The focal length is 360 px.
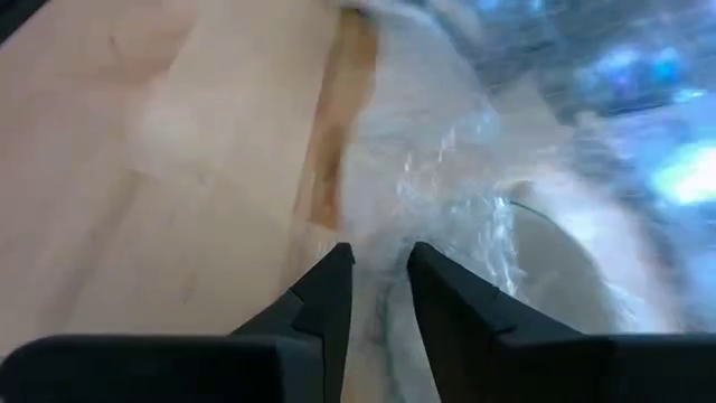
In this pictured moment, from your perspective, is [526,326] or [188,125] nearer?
[526,326]

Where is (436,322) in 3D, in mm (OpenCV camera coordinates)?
(18, 27, 83)

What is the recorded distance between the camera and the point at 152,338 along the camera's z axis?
0.036m

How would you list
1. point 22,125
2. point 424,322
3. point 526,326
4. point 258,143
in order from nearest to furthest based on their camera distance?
point 526,326 < point 424,322 < point 22,125 < point 258,143

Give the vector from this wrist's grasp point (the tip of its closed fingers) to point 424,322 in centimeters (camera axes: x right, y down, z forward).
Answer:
(0.6, 1.2, -1.7)

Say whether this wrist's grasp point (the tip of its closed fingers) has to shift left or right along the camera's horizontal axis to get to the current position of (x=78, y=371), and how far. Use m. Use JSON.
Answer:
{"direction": "left", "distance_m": 0.038}

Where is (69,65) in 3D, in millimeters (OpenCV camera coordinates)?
(-125, -60, 155)

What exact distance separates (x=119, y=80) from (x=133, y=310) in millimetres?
105

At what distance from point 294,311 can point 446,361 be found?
3.6 centimetres

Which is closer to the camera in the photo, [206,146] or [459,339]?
[459,339]

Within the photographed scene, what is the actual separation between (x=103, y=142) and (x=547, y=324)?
169mm

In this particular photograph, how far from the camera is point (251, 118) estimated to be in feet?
0.650

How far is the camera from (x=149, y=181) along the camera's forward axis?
0.152m

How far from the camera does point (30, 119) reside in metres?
0.137

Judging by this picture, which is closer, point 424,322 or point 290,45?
point 424,322

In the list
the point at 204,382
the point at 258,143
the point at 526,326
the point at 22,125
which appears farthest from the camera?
the point at 258,143

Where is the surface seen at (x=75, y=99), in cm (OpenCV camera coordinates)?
(-11.8, -4.3, 15.0)

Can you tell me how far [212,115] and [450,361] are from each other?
0.536 feet

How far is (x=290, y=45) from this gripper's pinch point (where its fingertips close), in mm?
191

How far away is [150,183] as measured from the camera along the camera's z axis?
15.2 centimetres

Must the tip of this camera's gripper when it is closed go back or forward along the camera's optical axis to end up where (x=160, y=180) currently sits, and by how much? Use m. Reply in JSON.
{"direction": "forward", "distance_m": 0.046}

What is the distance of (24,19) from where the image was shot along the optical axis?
0.504 ft

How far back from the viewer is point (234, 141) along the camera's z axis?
18.5 cm

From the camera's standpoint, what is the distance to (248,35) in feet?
0.741

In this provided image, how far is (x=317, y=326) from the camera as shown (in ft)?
0.197

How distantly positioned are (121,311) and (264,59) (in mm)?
162

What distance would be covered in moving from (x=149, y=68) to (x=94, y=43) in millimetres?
24
